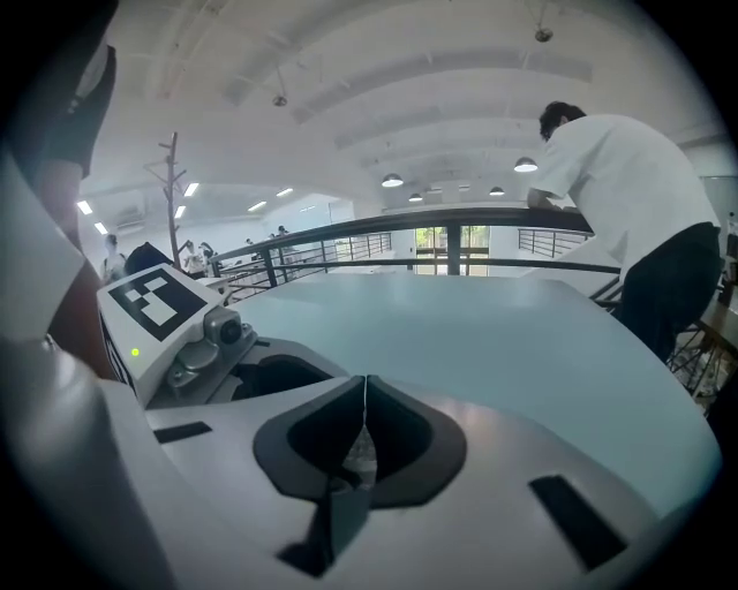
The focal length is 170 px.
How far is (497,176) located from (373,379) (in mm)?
6817

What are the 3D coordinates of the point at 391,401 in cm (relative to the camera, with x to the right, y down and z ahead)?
(1.0, 5.5, 7.9)

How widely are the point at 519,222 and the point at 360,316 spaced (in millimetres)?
760

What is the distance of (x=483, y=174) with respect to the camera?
4.286 meters

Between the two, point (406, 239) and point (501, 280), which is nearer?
point (501, 280)

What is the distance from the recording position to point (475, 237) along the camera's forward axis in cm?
557.0

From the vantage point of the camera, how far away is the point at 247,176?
2594 millimetres

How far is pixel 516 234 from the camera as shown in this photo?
4921 millimetres

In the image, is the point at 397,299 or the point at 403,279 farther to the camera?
the point at 403,279

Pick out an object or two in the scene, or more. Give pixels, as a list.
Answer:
- pale see-through scrap [362, 451]

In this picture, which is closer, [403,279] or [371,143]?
[403,279]

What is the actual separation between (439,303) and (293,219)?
21.562 ft

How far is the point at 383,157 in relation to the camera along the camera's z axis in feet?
14.152

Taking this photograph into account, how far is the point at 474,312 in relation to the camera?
392 millimetres

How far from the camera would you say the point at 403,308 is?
1.515ft

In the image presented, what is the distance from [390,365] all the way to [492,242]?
6861 mm

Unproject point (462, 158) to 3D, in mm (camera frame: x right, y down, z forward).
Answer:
(2651, -3862, 3947)

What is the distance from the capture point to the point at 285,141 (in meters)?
2.784
